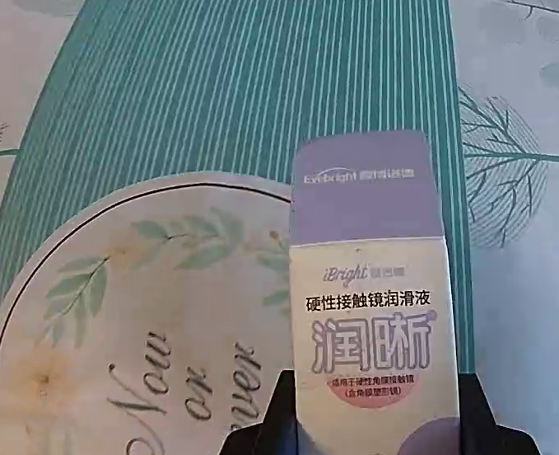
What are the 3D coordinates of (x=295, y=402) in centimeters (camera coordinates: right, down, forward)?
(0.3, 3.5, 9.8)

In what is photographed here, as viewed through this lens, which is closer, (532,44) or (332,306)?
(332,306)

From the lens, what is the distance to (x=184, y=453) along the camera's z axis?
0.577ft

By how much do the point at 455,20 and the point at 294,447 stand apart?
25.8cm

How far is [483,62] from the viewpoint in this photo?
25.1 cm

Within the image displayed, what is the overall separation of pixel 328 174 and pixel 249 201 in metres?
0.106

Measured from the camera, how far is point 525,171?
221 millimetres

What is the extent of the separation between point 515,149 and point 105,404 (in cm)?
21.8

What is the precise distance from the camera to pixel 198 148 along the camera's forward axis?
0.232 metres

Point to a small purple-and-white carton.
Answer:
[376, 386]

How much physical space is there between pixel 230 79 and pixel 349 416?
19.4 centimetres

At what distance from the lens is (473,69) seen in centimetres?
24.8

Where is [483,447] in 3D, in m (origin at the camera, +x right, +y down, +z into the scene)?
(0.037, 0.041, 0.082)

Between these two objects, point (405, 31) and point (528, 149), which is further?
point (405, 31)

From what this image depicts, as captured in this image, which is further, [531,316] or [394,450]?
[531,316]

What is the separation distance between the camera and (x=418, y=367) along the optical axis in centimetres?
9.5

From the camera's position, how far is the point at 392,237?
0.105m

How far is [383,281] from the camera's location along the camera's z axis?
0.102m

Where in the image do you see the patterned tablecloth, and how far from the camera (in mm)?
[191, 72], 253 mm
